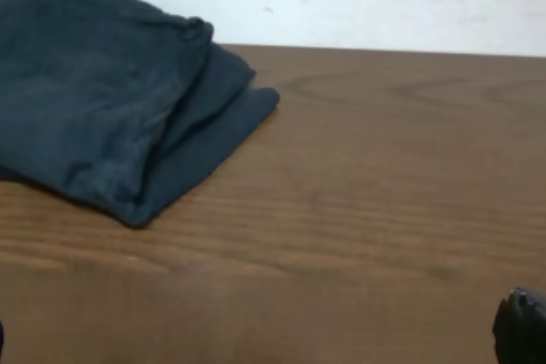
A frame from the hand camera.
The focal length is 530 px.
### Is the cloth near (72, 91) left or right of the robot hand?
Confirmed: left.

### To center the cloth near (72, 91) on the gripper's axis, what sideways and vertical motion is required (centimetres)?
You'd move 13.0 centimetres left and 7.0 centimetres down.

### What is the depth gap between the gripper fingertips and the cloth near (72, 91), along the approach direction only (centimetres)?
Approx. 28.6 centimetres.

